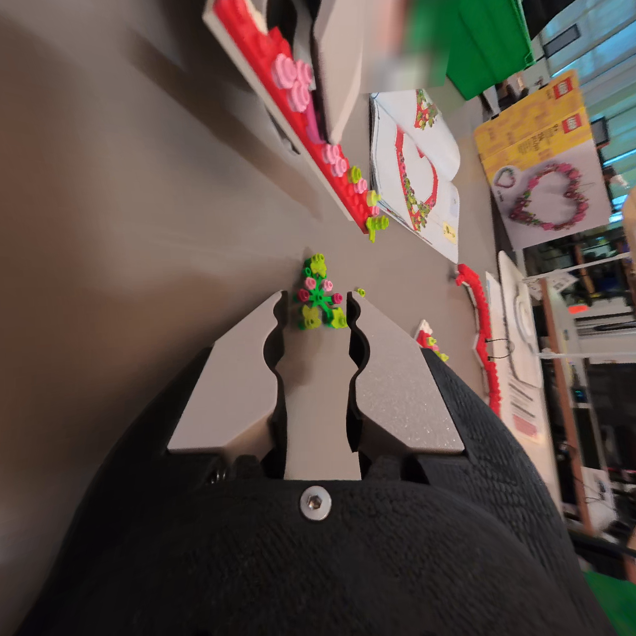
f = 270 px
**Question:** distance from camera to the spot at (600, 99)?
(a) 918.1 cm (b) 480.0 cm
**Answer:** (b)

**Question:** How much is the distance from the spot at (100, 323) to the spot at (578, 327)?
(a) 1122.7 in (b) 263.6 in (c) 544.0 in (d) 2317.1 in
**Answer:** (b)

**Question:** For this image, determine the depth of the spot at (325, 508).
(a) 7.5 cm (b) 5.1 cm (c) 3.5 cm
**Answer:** (b)

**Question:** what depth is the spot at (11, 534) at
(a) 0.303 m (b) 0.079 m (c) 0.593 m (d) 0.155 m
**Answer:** (b)

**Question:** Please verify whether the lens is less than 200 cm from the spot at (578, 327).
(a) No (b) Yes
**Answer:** (a)

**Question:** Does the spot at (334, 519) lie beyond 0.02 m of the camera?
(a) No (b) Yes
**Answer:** (b)

